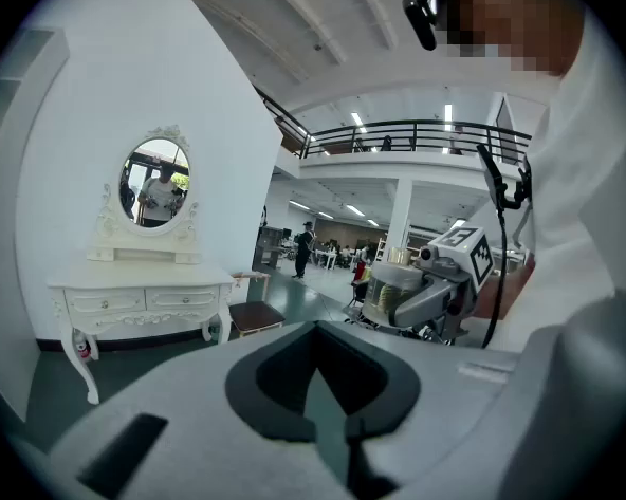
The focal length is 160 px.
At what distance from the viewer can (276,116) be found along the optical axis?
2842 millimetres

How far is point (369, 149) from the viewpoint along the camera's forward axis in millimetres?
3197

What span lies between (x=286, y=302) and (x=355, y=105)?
412.5cm

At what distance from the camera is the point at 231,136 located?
101.2 cm

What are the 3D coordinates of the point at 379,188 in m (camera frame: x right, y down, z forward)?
(1.558, -1.440, 3.466)

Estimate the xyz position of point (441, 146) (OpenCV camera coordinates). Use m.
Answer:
(2.395, -1.910, 2.178)

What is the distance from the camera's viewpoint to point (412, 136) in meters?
2.379

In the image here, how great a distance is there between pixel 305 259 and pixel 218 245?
11.704 ft

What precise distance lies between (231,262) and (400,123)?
12.304 ft

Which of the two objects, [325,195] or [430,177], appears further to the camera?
[325,195]

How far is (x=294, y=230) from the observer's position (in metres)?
5.207

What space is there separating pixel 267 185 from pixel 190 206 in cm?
73.7

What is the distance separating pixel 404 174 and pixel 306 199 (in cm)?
315.9

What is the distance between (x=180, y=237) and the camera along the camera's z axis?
914 mm

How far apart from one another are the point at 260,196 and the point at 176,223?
0.777 metres

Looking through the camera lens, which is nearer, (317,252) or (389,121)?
(389,121)

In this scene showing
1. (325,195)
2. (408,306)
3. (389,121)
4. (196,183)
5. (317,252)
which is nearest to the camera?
(408,306)

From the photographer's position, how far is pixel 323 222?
219.62 inches

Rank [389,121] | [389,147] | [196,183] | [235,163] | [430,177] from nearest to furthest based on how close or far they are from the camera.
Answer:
[196,183] < [235,163] < [430,177] < [389,121] < [389,147]

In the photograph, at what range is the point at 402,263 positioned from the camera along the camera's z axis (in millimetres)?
190

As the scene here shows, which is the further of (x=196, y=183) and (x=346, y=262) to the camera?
(x=346, y=262)

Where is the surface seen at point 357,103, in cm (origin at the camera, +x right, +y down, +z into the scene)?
(91.8, -294.3, 245.3)

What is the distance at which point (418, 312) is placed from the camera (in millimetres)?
154
